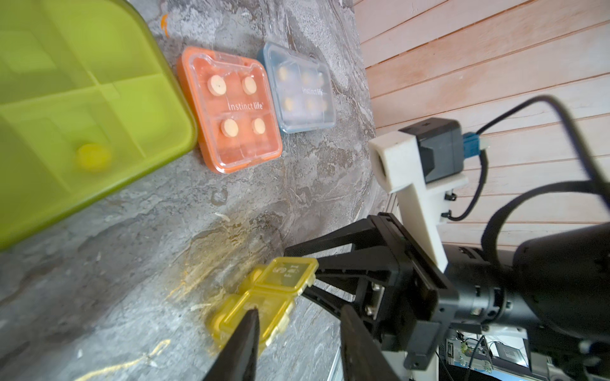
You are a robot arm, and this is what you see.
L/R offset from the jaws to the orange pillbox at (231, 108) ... 4.4 centimeters left.
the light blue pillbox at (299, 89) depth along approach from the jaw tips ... 15.0 centimeters.
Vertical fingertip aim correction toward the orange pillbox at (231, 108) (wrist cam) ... Up.
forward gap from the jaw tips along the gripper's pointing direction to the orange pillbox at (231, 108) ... 8.3 centimeters.
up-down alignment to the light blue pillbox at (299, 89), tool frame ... 8.0 centimeters up.
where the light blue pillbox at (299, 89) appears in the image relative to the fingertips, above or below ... Above.
